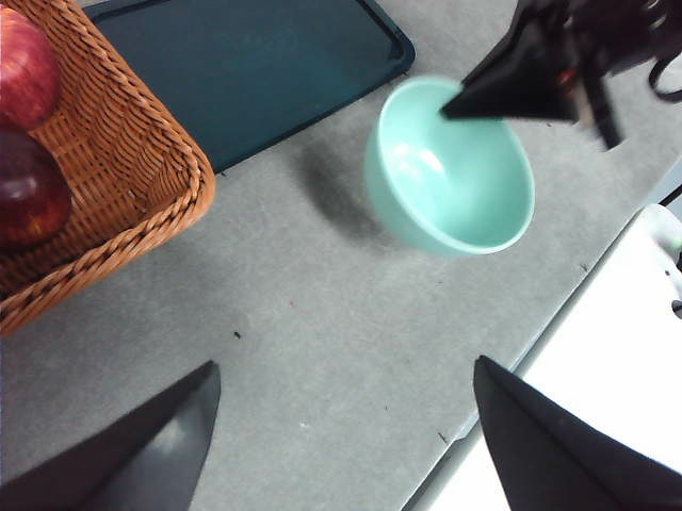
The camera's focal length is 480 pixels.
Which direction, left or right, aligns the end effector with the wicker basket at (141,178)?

Going by the photo, left.

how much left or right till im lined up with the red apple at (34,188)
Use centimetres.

For the red apple at (34,188): 16.3 centimetres left.

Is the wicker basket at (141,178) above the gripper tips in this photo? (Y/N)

Y.

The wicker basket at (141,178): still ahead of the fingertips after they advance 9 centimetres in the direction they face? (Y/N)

Y.

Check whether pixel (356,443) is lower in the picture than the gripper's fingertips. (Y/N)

Y.

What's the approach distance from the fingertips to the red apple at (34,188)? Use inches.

Looks like 5.6 inches.

